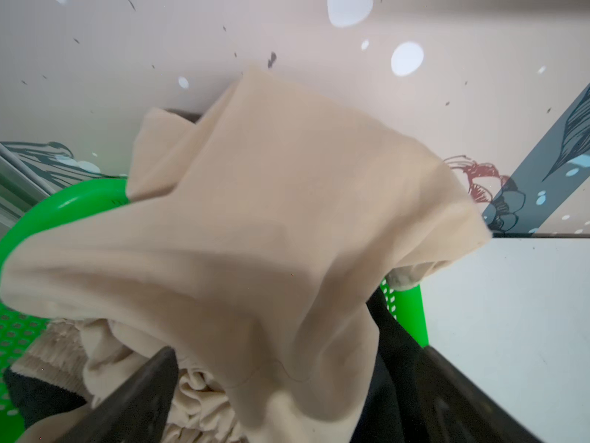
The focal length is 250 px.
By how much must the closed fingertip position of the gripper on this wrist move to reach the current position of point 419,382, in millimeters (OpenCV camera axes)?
(46, 5, -4)

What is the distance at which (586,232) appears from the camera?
33.7 centimetres

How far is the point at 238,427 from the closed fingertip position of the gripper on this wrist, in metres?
0.10

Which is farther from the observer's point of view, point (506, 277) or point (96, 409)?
point (506, 277)

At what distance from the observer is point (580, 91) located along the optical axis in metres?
0.20

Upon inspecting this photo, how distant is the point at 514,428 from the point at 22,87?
0.34 metres

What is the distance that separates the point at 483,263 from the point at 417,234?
0.26 metres

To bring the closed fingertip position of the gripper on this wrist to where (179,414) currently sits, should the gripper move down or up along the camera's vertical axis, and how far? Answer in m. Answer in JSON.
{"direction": "down", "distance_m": 0.061}

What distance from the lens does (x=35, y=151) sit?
0.25 metres

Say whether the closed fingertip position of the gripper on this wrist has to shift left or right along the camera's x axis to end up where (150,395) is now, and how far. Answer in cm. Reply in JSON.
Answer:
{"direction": "left", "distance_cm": 4.5}

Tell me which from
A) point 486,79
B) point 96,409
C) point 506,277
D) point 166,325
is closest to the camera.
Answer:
point 96,409

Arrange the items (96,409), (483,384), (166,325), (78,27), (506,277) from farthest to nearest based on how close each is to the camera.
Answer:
(506,277), (483,384), (78,27), (166,325), (96,409)

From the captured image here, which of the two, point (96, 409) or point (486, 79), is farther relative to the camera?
point (486, 79)

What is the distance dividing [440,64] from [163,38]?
0.671ft

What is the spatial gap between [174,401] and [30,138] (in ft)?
0.89

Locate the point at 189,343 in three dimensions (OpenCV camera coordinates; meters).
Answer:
(-0.053, 0.057, 0.126)

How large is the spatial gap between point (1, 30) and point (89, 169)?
12.6 cm

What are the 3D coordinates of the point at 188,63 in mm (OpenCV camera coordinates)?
(-81, -112, 186)

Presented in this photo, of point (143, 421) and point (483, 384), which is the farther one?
point (483, 384)

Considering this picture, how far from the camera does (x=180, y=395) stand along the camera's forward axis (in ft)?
0.51

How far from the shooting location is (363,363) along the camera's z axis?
0.14 m

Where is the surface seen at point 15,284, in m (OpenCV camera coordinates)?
(-0.153, 0.032, 0.137)

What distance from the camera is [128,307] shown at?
12.6cm

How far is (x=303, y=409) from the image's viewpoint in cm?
12.9

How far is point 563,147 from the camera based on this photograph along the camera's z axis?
244 mm

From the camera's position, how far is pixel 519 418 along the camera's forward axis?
0.764 feet

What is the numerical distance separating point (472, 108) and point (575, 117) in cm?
9.6
